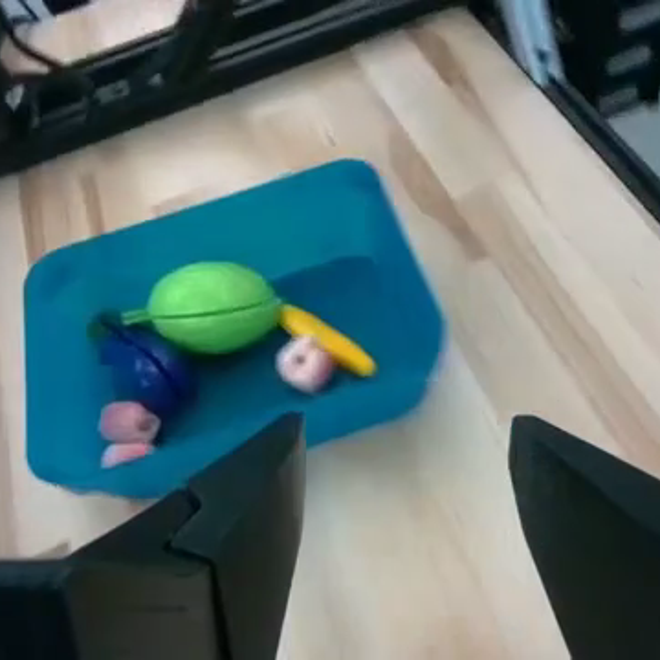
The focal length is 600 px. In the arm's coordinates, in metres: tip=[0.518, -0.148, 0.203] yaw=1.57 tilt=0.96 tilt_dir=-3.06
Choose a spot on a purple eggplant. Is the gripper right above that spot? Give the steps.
Purple eggplant: pixel (145, 373)
Going straight down, the gripper lands at: (430, 618)
Offset right in the image ≈ -0.140 m
Offset up in the image ≈ 0.116 m
Image right, in the arm's axes = (cos(yaw), sin(yaw)) = (cos(1.57), sin(1.57)) = (0.001, 1.000)
Image up, in the arm's axes = (-sin(yaw), cos(yaw)) = (-1.000, 0.001)
Move = offset right × image right + offset up × image up = -0.140 × (0.001, 1.000) + 0.116 × (-1.000, 0.001) = (-0.116, -0.140) m
Target = tip + move = (0.518, -0.148) + (-0.116, -0.140) = (0.402, -0.288) m
Distance to move = √((-0.116)² + (-0.140)²) = 0.182 m
Lined up (within 0.02 m)? 0.182 ≥ 0.02, so no
